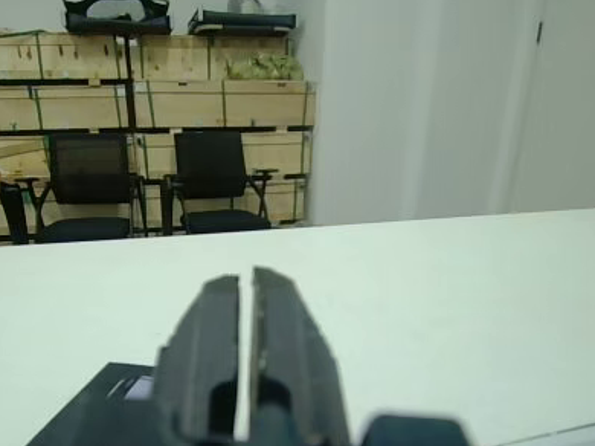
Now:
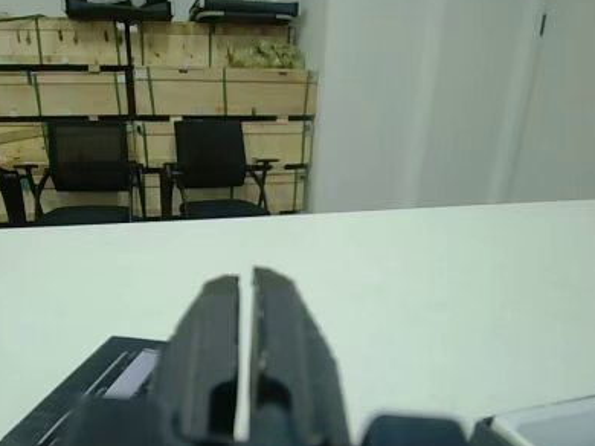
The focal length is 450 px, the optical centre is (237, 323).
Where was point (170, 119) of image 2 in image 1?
[169, 132]
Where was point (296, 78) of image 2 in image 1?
[295, 89]
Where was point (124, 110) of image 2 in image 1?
[124, 123]
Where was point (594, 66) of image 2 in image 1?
[591, 73]
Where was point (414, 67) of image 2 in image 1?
[411, 77]
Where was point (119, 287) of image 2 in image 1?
[118, 307]
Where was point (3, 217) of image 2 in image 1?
[5, 230]
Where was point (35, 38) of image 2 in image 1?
[36, 53]
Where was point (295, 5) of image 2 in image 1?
[292, 17]
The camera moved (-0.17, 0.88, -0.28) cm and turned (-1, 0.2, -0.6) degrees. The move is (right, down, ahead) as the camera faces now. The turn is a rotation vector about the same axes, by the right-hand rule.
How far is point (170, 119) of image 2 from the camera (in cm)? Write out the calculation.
In image 1: (169, 132)
Lens distortion: small
Corrected for the turn = (169, 132) rotated by (1, -0.2, 0.6) degrees = (169, 122)
Disparity in y = 122 - 119 = 3 px, too small to triangulate
Estimated depth ≈ 265.2 cm
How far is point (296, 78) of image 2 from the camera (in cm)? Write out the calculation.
In image 1: (295, 89)
Lens distortion: small
Corrected for the turn = (295, 89) rotated by (1, -0.2, 0.6) degrees = (296, 80)
Disparity in y = 80 - 78 = 2 px, too small to triangulate
Estimated depth ≈ 268.8 cm
